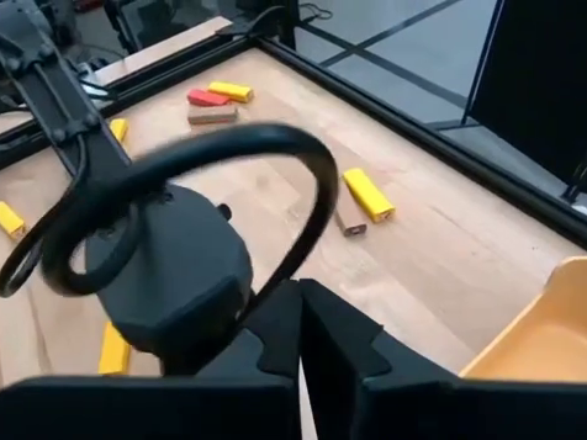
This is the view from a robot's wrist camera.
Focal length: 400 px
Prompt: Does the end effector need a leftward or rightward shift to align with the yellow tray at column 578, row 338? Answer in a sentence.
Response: In the photo, the yellow tray at column 578, row 338 is found to the right of the gripper.

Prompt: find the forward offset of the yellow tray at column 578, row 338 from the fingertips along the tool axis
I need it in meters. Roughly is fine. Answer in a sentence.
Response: Along the tool axis, the yellow tray at column 578, row 338 sits beyond the tool tip by 0.17 meters.

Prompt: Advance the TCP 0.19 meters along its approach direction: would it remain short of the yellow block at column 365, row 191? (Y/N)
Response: Y

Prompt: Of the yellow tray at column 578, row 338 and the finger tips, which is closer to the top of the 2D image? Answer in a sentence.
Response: The finger tips are closer to the top edge than the yellow tray at column 578, row 338.

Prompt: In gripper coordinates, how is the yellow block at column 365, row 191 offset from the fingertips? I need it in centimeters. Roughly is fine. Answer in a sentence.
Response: In the gripper's frame, the offset from the fingertips to the yellow block at column 365, row 191 is 10 centimeters to the right, 7 centimeters down and 34 centimeters forward.

